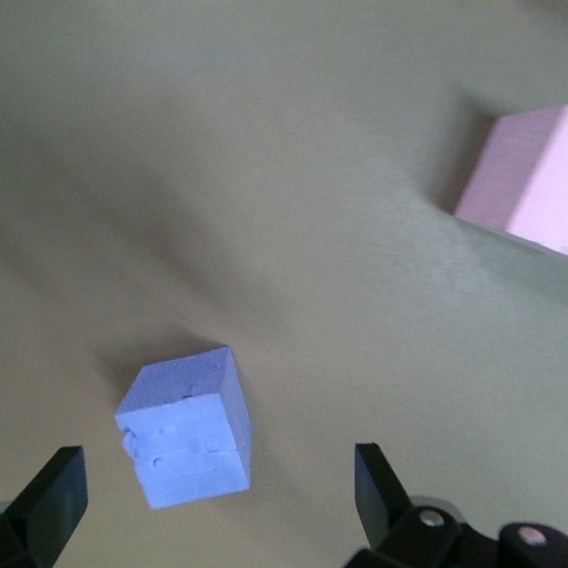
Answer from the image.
Along its own axes, the gripper should go toward the pink block at (547, 186) by 14 cm right and 10 cm up.
The forward offset of the pink block at (547, 186) from the gripper's fingertips along the tool axis is 5 cm.
Projected onto the approach axis, the distance from the fingertips to the purple block at (181, 417) comes to 7 cm.
